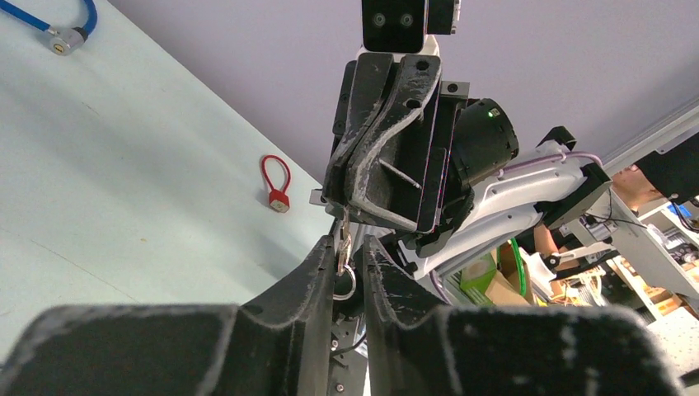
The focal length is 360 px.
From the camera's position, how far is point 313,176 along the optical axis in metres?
0.812

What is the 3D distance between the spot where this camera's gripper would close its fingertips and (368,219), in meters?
0.017

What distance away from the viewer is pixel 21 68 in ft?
1.431

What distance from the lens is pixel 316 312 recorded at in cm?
8.0

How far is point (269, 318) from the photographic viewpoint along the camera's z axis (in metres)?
0.071

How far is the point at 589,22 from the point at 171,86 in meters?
0.722

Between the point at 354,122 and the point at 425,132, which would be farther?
the point at 425,132

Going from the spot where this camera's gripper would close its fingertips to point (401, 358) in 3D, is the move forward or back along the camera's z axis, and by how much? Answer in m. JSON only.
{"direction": "back", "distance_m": 0.098}

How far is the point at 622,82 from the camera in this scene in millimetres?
628

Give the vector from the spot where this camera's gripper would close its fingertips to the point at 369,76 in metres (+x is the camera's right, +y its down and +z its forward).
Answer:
(0.012, -0.089, 0.055)

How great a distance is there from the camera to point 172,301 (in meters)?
0.390

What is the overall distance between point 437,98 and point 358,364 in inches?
16.73

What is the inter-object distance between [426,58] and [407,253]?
1.040ft

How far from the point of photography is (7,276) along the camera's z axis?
30.5 cm

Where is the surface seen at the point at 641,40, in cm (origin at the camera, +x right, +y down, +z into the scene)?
(48.9, -26.7, 59.3)

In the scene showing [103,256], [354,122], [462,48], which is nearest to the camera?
[354,122]

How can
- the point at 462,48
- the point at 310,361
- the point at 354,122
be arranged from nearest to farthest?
1. the point at 310,361
2. the point at 354,122
3. the point at 462,48

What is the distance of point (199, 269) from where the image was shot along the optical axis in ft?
1.433

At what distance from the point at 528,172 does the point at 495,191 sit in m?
0.053

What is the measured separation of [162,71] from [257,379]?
27.76 inches

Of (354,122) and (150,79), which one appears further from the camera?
(150,79)

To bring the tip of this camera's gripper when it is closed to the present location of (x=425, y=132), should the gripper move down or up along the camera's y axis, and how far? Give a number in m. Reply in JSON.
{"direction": "up", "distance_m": 0.056}

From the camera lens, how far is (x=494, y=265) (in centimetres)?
83.8

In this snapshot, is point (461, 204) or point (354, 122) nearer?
point (354, 122)

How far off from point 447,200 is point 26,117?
1.559 ft

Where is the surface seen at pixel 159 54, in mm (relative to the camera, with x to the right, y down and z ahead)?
(-353, -264, 645)

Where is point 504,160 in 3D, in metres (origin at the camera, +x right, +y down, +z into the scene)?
(0.122, -0.031, 0.285)
